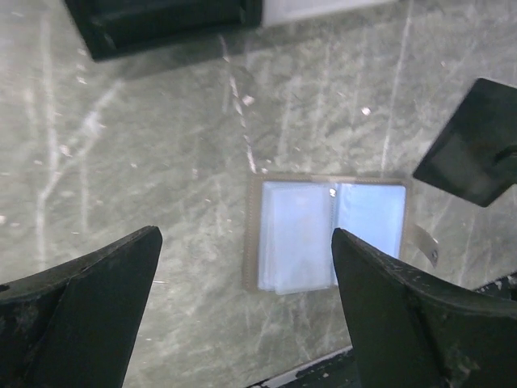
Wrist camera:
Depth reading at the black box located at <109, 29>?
About 19.1 centimetres

